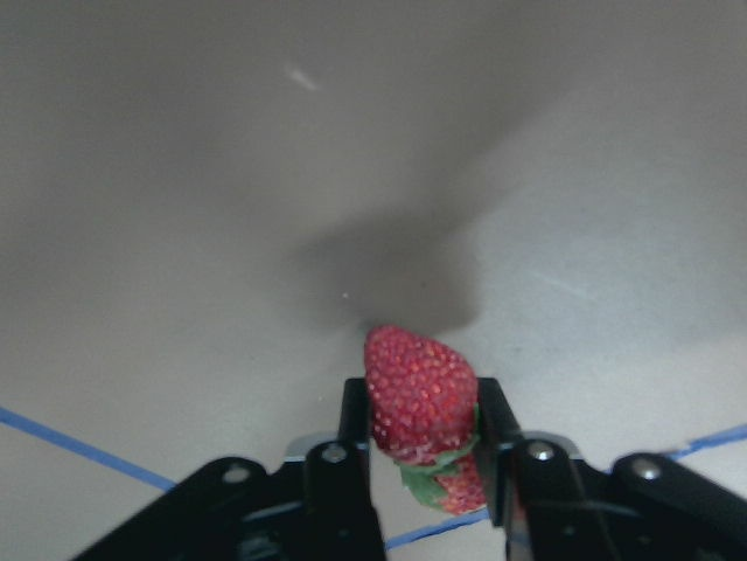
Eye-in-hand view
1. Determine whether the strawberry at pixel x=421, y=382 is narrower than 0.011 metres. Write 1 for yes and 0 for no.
0
